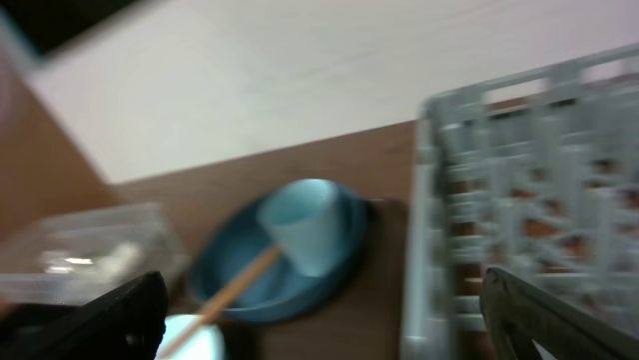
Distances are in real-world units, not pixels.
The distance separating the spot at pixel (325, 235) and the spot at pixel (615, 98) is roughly 32.7 cm.
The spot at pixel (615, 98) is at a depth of 32.8 cm.
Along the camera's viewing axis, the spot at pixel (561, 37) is 45.8 cm out.
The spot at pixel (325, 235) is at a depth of 31.2 cm.
